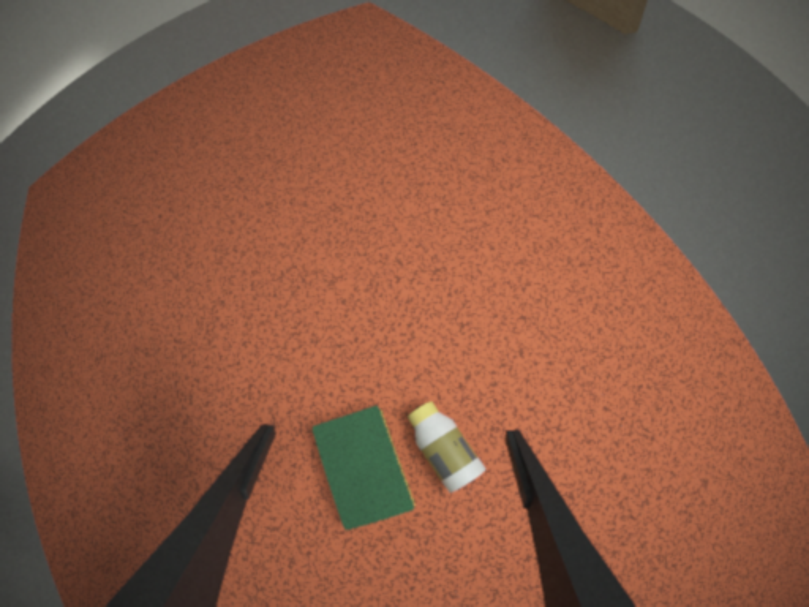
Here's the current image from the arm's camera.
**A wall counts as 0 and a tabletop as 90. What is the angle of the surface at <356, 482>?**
Around 90°.

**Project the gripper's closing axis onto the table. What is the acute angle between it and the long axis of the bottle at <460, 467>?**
Around 57°.

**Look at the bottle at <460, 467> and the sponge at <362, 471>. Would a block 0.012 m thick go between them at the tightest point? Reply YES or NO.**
YES.

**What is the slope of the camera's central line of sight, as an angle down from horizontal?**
Around 65°.

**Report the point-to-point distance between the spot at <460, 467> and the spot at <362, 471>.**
Around 0.097 m.

